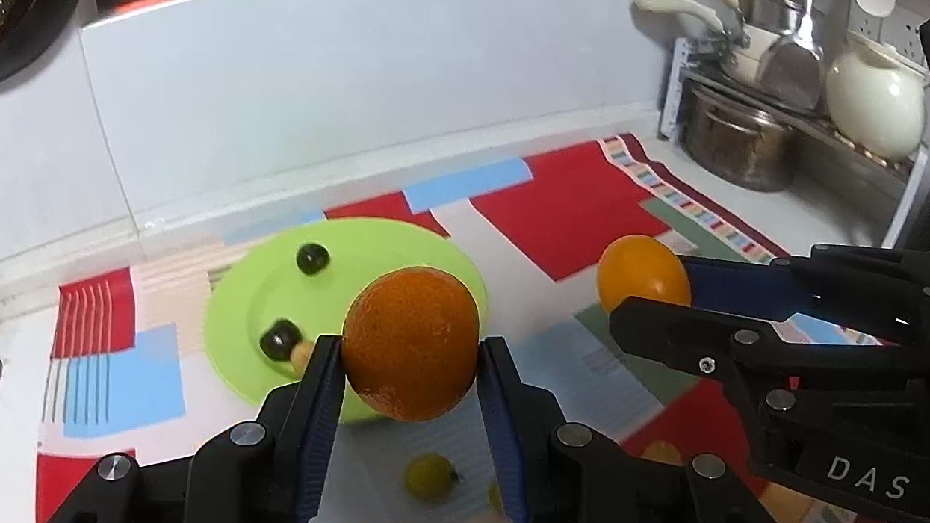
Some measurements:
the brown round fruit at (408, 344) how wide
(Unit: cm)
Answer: It's about 3 cm across.
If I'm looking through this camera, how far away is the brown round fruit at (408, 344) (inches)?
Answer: Maybe 4 in.
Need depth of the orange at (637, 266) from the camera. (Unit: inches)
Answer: Approximately 5 in.
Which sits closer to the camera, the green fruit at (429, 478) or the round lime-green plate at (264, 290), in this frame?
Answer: That would be the green fruit.
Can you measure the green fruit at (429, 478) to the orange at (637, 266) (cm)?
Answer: My estimate is 16 cm.
